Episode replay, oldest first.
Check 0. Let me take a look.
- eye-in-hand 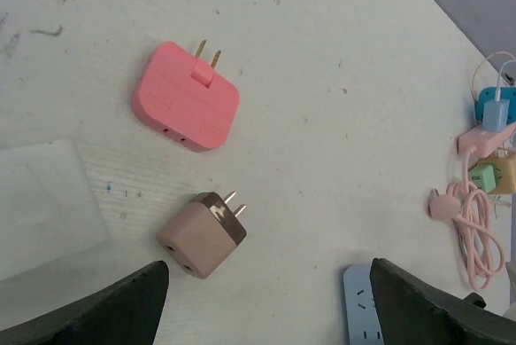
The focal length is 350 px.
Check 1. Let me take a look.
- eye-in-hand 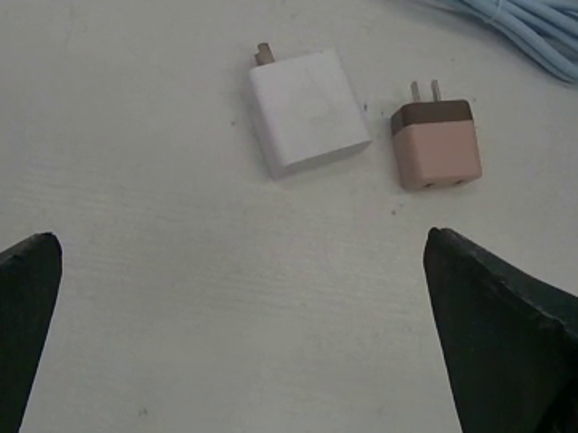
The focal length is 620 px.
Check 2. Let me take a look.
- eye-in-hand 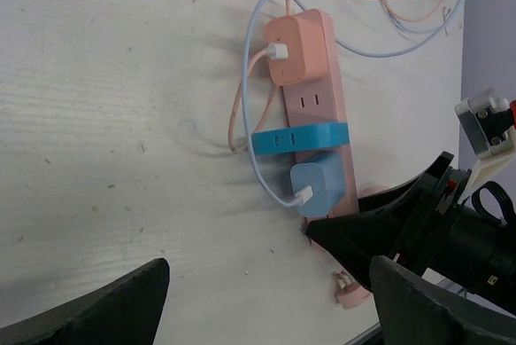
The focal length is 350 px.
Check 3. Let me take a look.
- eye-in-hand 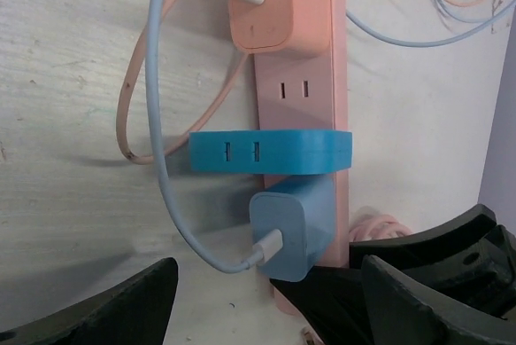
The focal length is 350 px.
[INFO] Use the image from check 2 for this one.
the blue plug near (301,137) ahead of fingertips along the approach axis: 12.4 cm.
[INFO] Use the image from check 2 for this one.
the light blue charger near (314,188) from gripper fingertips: 12.8 cm.
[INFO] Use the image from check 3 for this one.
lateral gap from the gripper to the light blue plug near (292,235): 1.0 cm to the right.
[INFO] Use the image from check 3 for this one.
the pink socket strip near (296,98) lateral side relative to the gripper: Right.
